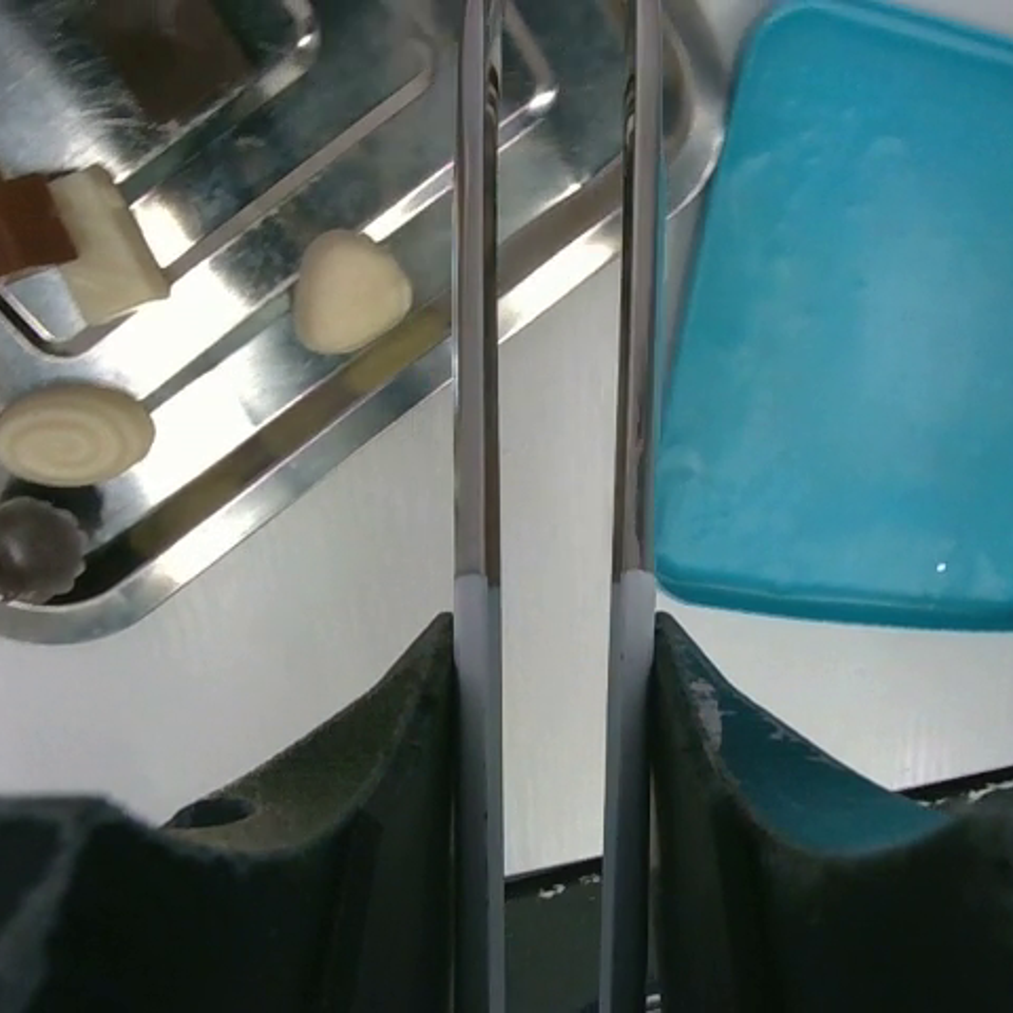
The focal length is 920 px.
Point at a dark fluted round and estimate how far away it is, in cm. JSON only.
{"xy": [22, 545], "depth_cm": 23.4}
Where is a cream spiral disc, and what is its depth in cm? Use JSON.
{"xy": [70, 433], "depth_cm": 23.4}
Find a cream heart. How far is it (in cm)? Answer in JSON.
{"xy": [351, 288], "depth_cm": 23.9}
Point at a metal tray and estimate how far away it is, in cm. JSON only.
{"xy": [292, 423], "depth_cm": 25.8}
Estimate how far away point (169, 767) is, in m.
0.287
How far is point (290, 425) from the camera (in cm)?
25.7
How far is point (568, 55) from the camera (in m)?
0.245
